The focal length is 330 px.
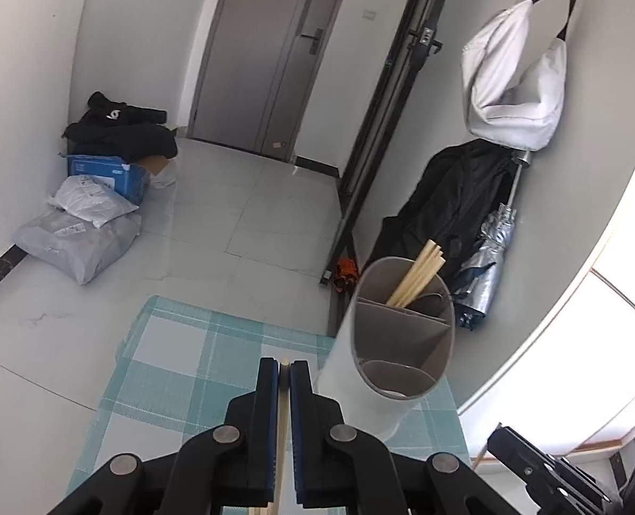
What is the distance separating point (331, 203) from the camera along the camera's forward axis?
6.665ft

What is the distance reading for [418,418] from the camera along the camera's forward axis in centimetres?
37.5

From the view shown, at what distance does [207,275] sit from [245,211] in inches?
21.93

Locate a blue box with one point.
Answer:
(134, 182)

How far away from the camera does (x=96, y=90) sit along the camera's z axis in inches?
40.75

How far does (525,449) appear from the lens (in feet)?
0.48

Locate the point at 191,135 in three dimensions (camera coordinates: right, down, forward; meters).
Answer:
(-0.950, -0.981, 2.318)

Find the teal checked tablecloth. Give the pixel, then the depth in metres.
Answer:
(173,370), 0.317 metres

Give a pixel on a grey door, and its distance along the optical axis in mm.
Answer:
(270, 40), 1961 mm

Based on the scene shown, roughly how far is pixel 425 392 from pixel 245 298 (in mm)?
875

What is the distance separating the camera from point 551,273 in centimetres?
40.7

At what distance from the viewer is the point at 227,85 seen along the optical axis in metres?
2.14

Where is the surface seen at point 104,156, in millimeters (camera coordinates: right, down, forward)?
(-752, -390, 968)

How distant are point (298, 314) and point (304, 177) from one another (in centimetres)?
140.4

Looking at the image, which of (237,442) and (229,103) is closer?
(237,442)

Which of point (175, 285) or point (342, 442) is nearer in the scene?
point (342, 442)

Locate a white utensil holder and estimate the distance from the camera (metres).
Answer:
(392, 352), 0.319 metres

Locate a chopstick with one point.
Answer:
(278,459)

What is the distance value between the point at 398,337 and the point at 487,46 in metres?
0.49

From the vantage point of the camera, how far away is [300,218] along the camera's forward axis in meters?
1.72

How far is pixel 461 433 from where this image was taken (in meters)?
0.37

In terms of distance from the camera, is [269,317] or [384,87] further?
[384,87]
